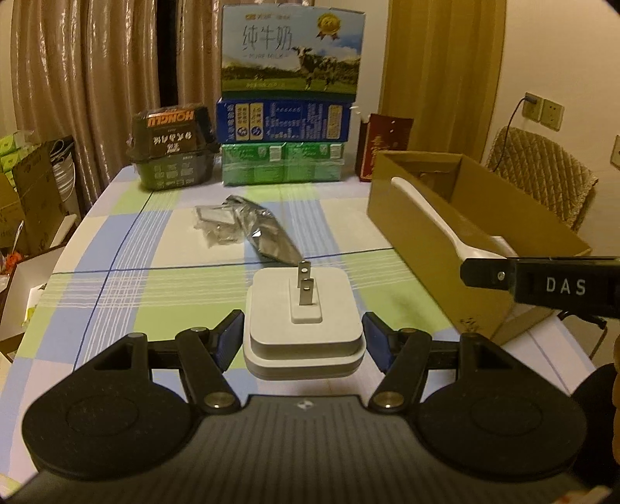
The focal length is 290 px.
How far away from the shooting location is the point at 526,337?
0.988 ft

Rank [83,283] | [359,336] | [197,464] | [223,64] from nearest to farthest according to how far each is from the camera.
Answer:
1. [197,464]
2. [359,336]
3. [83,283]
4. [223,64]

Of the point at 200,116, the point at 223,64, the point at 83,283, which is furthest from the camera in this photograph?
the point at 200,116

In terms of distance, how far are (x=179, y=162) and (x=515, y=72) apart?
3.546ft

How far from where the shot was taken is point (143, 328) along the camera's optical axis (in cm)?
29.9

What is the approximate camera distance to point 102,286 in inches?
13.41

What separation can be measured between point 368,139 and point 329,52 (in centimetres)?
20.3

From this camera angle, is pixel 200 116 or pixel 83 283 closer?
pixel 83 283

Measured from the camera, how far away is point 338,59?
0.468 metres

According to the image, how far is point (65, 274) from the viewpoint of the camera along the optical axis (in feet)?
1.128

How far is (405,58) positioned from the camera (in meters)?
0.663

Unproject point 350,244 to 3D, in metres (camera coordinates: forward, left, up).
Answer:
(0.455, -0.070, 0.006)

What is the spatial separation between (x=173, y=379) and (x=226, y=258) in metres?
0.202

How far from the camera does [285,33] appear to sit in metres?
0.423

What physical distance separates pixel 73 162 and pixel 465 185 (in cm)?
160.2

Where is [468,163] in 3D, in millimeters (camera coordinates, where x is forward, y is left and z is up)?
(488, -317, 165)

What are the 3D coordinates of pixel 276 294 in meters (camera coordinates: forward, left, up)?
(0.140, 0.015, -0.022)

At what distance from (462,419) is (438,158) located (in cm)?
52.6

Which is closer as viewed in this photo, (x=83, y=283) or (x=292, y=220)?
(x=83, y=283)

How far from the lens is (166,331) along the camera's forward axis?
301mm

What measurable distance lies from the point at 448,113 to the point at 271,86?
2.062 ft

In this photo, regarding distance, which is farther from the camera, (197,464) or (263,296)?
(263,296)

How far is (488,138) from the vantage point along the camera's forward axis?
2.878 feet
